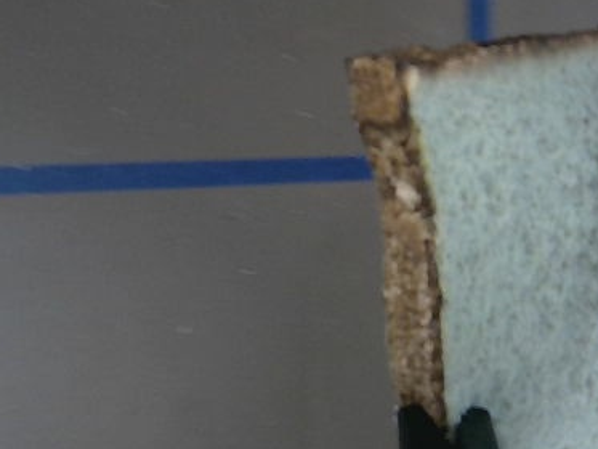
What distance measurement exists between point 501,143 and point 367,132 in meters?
0.03

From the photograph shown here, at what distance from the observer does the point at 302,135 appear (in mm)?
284

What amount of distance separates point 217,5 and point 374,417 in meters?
0.18

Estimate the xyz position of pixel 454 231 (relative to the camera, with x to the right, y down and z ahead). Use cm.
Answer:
(3.0, 0.1, 14.1)

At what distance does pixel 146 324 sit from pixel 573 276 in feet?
0.59

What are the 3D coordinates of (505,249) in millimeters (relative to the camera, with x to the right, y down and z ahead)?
(42, 5, 147)

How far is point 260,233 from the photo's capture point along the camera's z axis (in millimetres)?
290

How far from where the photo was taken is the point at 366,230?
29.6 cm

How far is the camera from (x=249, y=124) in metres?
0.28

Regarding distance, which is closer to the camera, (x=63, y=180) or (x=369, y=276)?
(x=63, y=180)

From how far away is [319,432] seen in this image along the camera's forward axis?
1.028 ft

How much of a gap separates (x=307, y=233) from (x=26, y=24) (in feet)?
0.41

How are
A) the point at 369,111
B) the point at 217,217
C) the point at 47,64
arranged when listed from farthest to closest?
the point at 217,217 > the point at 47,64 > the point at 369,111

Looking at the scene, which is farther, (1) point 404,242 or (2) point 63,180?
(2) point 63,180

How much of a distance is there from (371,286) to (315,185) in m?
0.05

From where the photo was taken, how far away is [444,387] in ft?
0.48

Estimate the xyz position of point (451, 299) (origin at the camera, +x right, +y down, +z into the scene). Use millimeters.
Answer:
(30, 15, 143)

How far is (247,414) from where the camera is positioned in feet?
1.01

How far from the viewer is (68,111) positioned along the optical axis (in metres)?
0.27

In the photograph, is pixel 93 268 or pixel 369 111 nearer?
pixel 369 111

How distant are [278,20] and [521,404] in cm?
17.2

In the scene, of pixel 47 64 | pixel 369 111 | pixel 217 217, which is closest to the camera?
pixel 369 111

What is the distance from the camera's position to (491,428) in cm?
14.5
